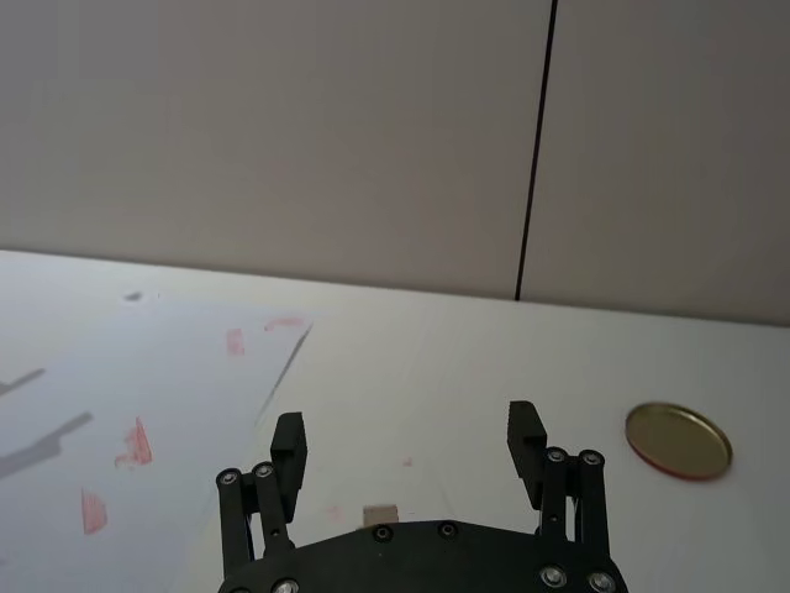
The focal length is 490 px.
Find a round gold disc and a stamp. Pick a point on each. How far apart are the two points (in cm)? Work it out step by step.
Round gold disc: pixel (677, 440), depth ≈ 33.5 cm
Stamp: pixel (379, 512), depth ≈ 29.5 cm
Offset across the image ≈ 20.8 cm
Depth offset = 33.5 − 29.5 = 4.0 cm
Total distance = √(offset across the image² + depth offset²) = √(20.8² + 4.0²) = 21.2 cm
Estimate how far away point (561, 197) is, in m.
0.430
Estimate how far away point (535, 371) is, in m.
0.404
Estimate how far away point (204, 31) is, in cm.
41.8
